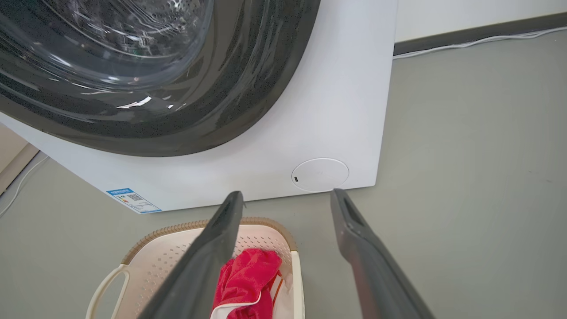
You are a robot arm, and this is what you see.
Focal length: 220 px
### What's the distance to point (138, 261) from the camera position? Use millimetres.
388 mm.

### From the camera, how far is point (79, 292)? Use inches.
19.5 in.

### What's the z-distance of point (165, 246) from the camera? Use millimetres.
379 mm.

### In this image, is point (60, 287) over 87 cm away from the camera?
No.

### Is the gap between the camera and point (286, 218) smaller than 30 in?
Yes.

